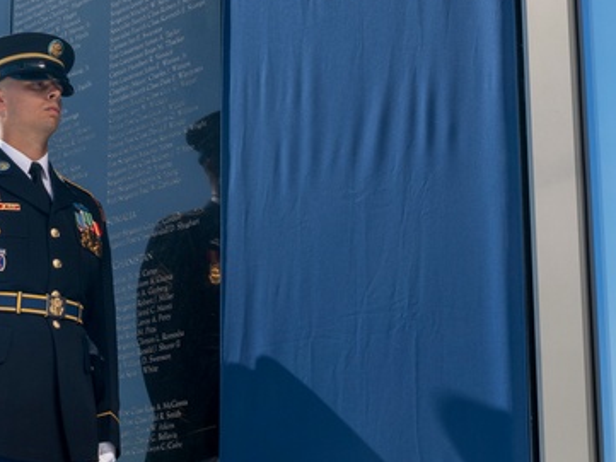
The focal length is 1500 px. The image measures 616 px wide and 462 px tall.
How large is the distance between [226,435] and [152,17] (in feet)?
4.37

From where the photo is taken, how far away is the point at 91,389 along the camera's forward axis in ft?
11.6

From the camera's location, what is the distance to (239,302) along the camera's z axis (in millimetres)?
3777

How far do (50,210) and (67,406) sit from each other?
0.49 meters

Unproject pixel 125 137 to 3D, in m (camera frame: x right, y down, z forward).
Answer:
(-0.52, -0.27, 4.34)

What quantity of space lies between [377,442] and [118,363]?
40.9 inches

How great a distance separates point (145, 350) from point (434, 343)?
105 centimetres

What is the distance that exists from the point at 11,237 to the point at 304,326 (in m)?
0.71

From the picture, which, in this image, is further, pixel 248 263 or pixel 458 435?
pixel 248 263

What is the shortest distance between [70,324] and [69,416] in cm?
22

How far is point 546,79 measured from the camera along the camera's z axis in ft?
10.8

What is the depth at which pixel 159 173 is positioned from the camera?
420 centimetres

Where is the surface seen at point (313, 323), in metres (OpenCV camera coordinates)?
(0.01, 0.22, 3.57)

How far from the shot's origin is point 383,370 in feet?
11.1

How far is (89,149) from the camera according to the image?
4.47 metres

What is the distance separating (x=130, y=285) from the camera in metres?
4.20

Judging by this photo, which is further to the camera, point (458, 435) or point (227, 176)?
point (227, 176)

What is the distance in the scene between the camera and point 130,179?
4.29 meters

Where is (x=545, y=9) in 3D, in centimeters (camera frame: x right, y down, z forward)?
(53, -49, 335)

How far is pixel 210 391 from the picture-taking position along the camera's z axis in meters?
3.82
